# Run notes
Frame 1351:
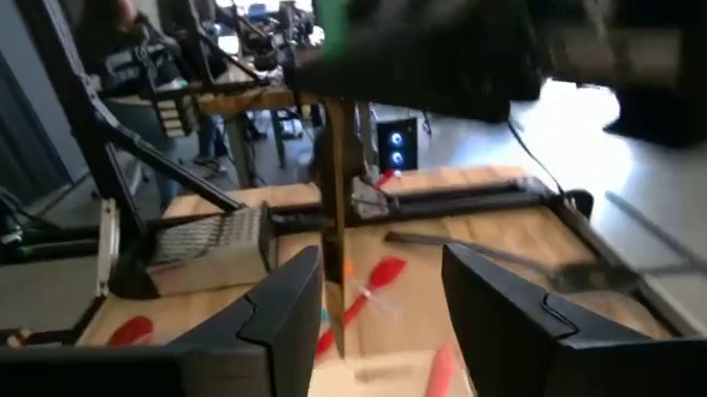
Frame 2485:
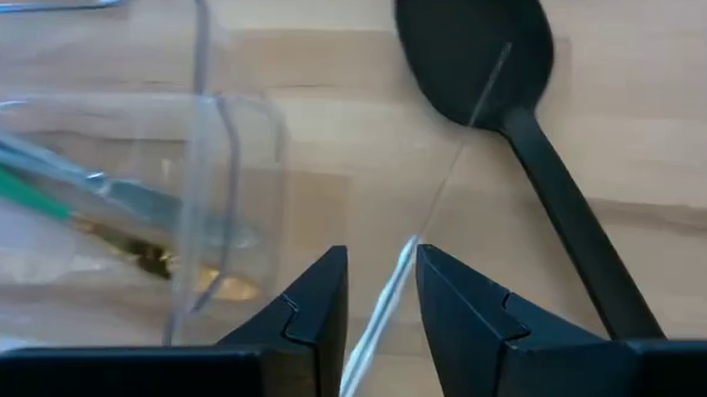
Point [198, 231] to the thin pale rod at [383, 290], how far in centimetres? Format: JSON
{"value_cm": 11.7}
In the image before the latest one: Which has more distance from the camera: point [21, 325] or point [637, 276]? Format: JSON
{"value": "point [21, 325]"}
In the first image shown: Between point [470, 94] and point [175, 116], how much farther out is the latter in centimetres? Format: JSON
{"value_cm": 155.8}
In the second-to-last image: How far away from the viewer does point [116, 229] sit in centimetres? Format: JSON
{"value_cm": 62.9}
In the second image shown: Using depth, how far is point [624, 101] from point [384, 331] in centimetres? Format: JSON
{"value_cm": 17.4}
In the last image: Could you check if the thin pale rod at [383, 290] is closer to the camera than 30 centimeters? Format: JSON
{"value": true}
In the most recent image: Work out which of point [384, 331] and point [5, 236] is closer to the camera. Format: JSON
{"value": "point [384, 331]"}
